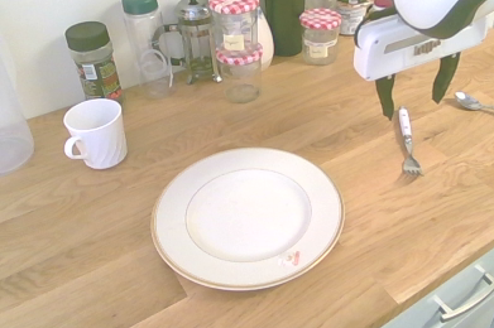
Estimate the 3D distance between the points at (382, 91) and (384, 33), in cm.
11.5
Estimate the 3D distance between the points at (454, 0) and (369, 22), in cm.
17.9
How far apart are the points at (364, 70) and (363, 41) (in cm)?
4.0
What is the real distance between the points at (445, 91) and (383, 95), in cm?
10.6
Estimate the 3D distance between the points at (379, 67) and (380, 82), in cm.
4.9
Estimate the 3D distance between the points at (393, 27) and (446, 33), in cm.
15.0
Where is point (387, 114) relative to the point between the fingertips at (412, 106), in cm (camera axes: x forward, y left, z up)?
-1.9, 4.3, -1.2
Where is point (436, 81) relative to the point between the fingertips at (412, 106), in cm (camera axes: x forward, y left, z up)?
-1.2, -3.4, 3.8
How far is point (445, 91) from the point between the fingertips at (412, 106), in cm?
5.4
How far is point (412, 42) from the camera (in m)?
0.662
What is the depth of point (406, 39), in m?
0.655
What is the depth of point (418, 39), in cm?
66.3
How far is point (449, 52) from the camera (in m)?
0.695
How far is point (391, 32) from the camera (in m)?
0.634
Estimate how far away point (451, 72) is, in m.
0.735
